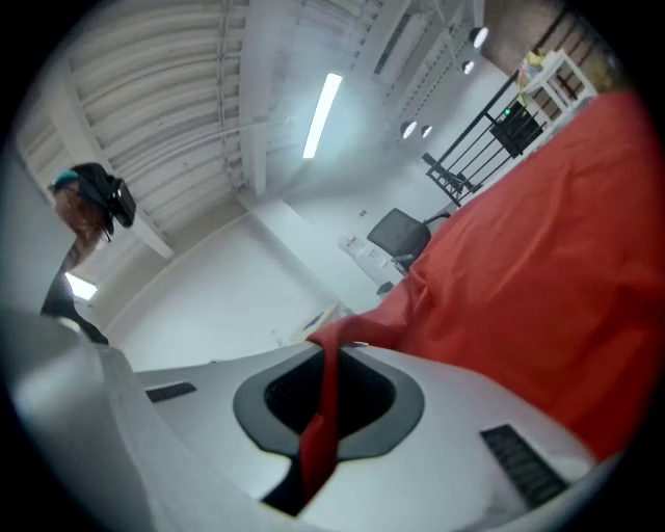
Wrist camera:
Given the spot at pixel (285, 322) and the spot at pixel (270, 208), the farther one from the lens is the spot at pixel (270, 208).
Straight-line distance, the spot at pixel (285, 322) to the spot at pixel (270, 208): 1.73 m.
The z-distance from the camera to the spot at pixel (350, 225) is 3.00 m.
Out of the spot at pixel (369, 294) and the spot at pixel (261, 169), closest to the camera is the spot at pixel (261, 169).
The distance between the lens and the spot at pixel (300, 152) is 2.67 m.
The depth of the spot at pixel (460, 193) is 2.70 m.
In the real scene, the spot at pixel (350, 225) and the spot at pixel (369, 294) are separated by 1.37 m, point to point.
